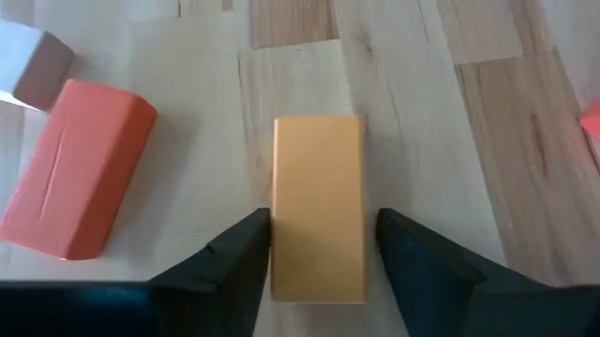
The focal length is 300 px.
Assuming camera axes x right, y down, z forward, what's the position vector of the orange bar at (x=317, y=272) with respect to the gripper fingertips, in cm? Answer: (-0.6, 1.1, -1.9)
